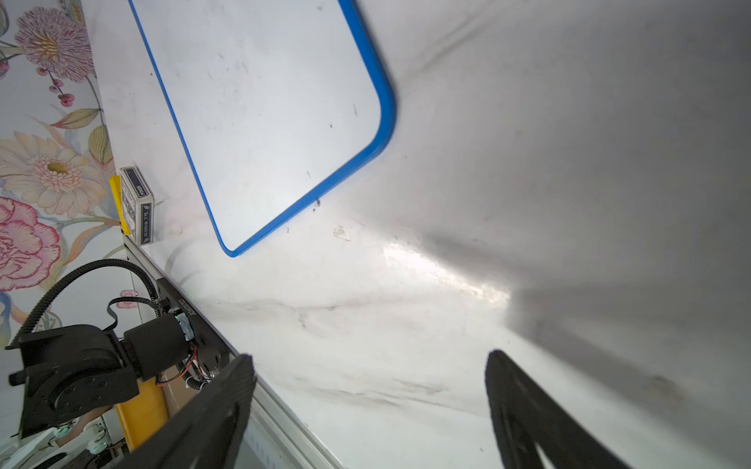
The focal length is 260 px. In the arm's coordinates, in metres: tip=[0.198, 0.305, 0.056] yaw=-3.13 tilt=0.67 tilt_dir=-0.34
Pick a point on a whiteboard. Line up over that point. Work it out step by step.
Whiteboard: pixel (270, 74)
Going straight down, the gripper lands at: (425, 315)
Error right in the picture: about -0.108 m
Error up in the picture: about 0.117 m
Picture right, in the arm's axes = (cos(yaw), sin(yaw)) = (cos(-3.13), sin(-3.13)) = (-1.000, -0.012)
Picture up, in the arm's axes = (-sin(yaw), cos(yaw)) = (0.012, -1.000)
Move = error right * picture right + error up * picture up = -0.108 * (-1.000, -0.012) + 0.117 * (0.012, -1.000) = (0.109, -0.116) m
Goal = tip + move = (0.198, 0.305) + (0.109, -0.116) = (0.307, 0.189) m
Distance to move = sqrt(0.109^2 + (-0.116)^2) = 0.159 m
Already lined up (within 0.02 m)? 0.159 >= 0.02, so no
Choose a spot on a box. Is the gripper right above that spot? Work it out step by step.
Box: pixel (137, 192)
Going straight down, the gripper lands at: (425, 315)
Error right in the picture: about -0.409 m
Error up in the picture: about 0.025 m
Picture right, in the arm's axes = (cos(yaw), sin(yaw)) = (cos(-3.13), sin(-3.13)) = (-1.000, -0.012)
Picture up, in the arm's axes = (-sin(yaw), cos(yaw)) = (0.012, -1.000)
Move = error right * picture right + error up * picture up = -0.409 * (-1.000, -0.012) + 0.025 * (0.012, -1.000) = (0.409, -0.020) m
Goal = tip + move = (0.198, 0.305) + (0.409, -0.020) = (0.607, 0.285) m
Distance to move = sqrt(0.409^2 + (-0.020)^2) = 0.409 m
Lined up (within 0.02 m)? 0.409 >= 0.02, so no
